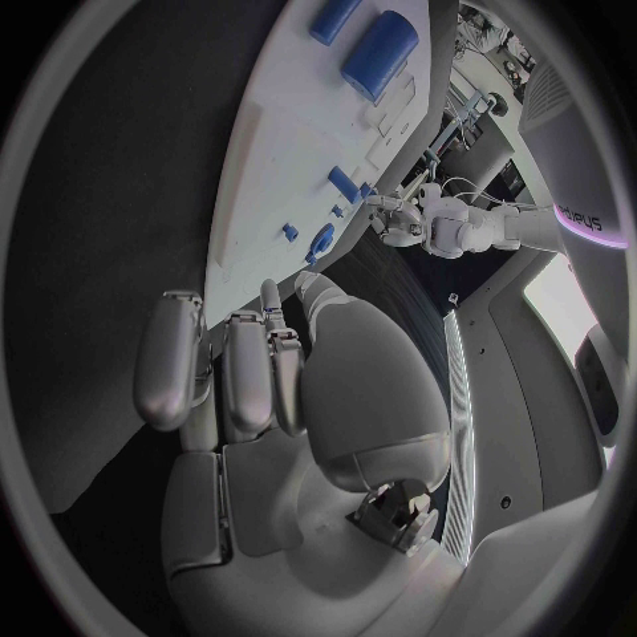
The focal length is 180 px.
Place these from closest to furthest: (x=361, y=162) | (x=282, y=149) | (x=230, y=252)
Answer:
(x=282, y=149)
(x=230, y=252)
(x=361, y=162)

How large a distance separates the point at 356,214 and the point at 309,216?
0.31 m

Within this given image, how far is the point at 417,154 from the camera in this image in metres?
0.45

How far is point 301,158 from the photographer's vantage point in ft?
0.39

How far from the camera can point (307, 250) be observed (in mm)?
331

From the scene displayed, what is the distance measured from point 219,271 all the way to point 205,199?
6.7cm

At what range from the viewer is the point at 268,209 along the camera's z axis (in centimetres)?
13.5

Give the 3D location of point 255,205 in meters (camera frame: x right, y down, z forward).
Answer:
(-0.043, -0.067, 0.119)

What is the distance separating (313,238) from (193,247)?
0.23 metres

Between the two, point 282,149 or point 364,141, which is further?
point 364,141

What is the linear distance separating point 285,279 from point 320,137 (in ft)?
0.87

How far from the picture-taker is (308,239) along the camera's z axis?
0.982 ft

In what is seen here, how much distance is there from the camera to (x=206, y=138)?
72mm

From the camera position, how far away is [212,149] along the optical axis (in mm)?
80

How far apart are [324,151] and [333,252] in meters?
0.46

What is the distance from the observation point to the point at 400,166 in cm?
42.0

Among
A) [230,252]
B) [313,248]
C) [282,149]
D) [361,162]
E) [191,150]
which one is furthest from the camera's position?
[313,248]

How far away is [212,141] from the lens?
77mm

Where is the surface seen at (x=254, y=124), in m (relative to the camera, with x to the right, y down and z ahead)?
(-0.032, -0.085, 0.072)

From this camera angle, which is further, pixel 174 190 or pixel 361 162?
pixel 361 162

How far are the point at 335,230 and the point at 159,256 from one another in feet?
1.16

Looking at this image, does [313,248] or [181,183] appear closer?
[181,183]

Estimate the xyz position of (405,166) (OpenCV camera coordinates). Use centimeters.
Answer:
(30.3, -40.0, 46.2)
